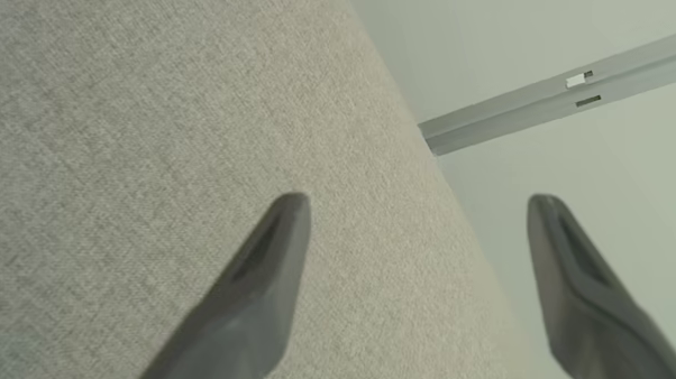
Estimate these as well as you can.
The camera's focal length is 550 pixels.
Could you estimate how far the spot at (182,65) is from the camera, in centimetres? Roughly 21.1 cm.
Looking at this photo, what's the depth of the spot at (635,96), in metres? Roughly 0.660 m.
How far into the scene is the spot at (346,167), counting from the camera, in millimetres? Roughly 302 mm.
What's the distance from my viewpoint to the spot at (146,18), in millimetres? Roughly 203 mm.
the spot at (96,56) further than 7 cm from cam Yes.
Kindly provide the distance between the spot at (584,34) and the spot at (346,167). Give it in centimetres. Roughly 47.2 cm.
